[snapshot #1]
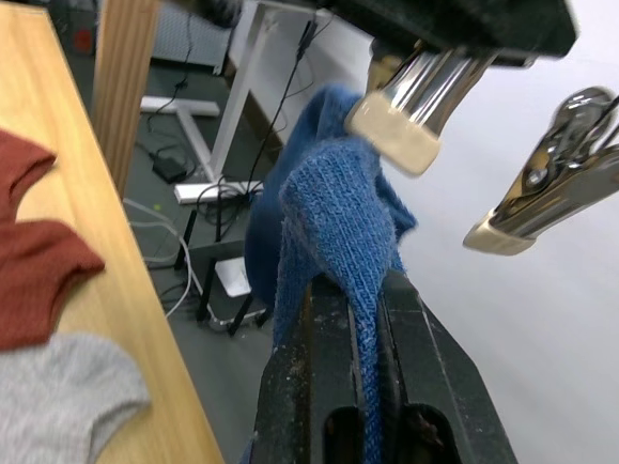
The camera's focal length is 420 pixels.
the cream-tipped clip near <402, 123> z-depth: 111 mm
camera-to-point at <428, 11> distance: 90 mm
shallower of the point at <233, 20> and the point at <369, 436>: The point at <369, 436>
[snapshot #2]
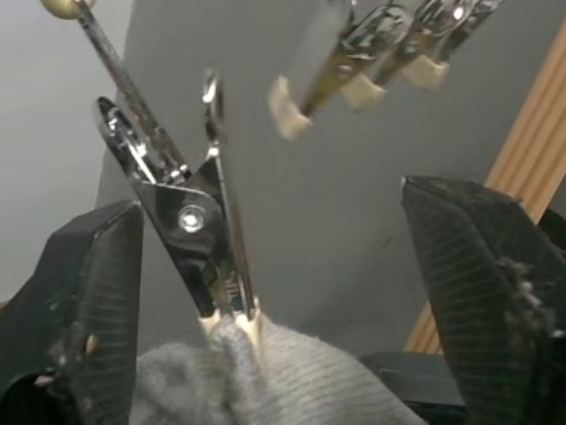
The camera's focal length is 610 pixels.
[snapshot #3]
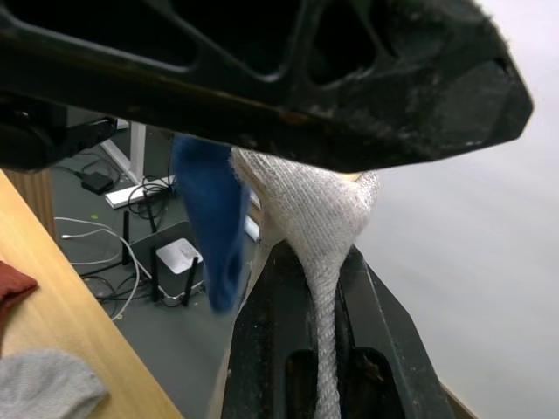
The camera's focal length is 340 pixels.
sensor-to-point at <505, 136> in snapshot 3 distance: 65 mm
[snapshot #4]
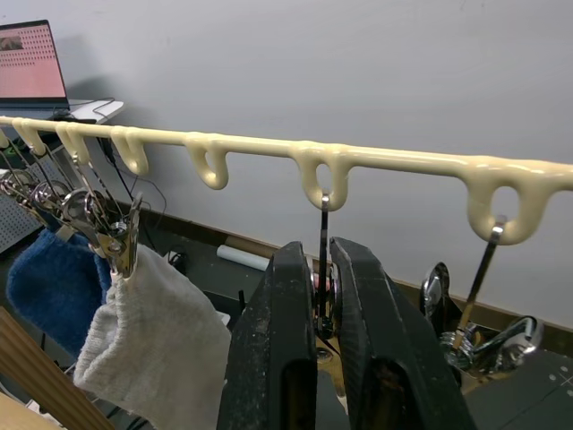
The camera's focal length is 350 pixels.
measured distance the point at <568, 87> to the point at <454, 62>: 191 mm
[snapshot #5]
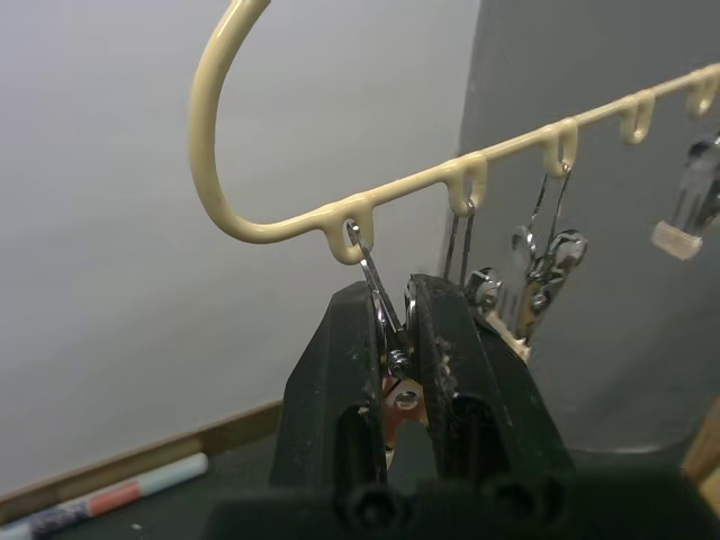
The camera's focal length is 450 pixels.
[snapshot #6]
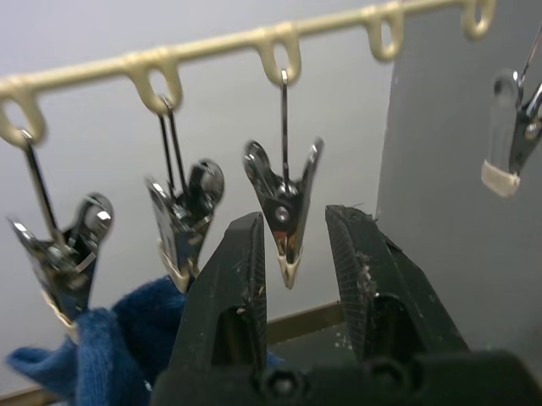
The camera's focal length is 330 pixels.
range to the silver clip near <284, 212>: 160 mm
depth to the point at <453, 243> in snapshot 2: 88 mm
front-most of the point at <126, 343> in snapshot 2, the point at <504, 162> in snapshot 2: The point at <126, 343> in snapshot 2
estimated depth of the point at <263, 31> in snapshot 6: 136 mm
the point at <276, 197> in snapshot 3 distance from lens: 68 mm
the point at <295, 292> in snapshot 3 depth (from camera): 65 mm
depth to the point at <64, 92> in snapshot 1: 387 mm
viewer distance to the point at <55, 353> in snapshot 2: 66 mm
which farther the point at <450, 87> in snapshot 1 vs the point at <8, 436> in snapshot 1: The point at <8, 436> in snapshot 1
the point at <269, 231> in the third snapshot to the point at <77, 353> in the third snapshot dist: 215 mm
